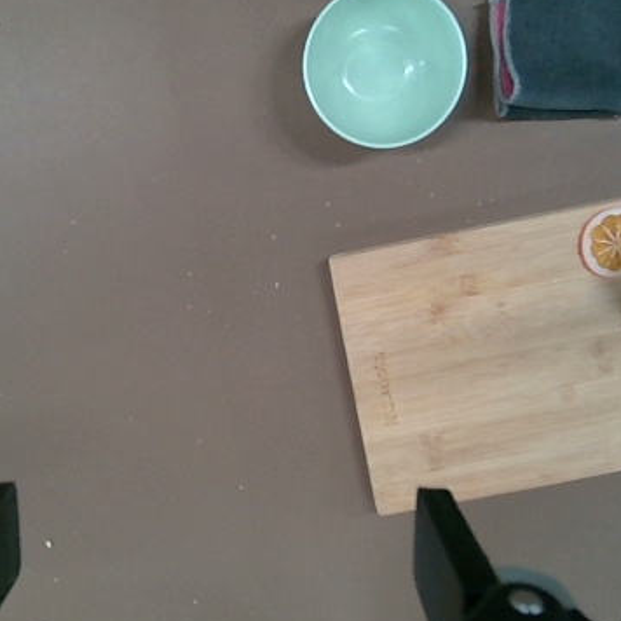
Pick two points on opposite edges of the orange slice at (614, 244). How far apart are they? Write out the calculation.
Actual size ≈ 5.6 cm
Opposite edges: (614, 208), (614, 276)
Size in the image = 276 - 208 = 68 px
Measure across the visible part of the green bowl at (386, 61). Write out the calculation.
Actual size ≈ 11.9 cm
Opposite edges: (304, 63), (466, 63)
Size in the image = 466 - 304 = 162 px
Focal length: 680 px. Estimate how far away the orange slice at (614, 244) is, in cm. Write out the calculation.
Distance from the camera = focal length · actual size / size in the image = 680 · 5.6 / 68 = 56.0 cm
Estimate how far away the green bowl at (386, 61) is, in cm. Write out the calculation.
Distance from the camera = focal length · actual size / size in the image = 680 · 11.9 / 162 = 50.0 cm
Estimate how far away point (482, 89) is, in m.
0.545
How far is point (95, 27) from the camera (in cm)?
54.1
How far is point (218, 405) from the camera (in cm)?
59.4
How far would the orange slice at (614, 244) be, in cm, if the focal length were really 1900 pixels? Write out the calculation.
Distance from the camera = focal length · actual size / size in the image = 1900 · 5.6 / 68 = 156.5 cm
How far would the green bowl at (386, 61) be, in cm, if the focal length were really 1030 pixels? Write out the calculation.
Distance from the camera = focal length · actual size / size in the image = 1030 · 11.9 / 162 = 75.7 cm
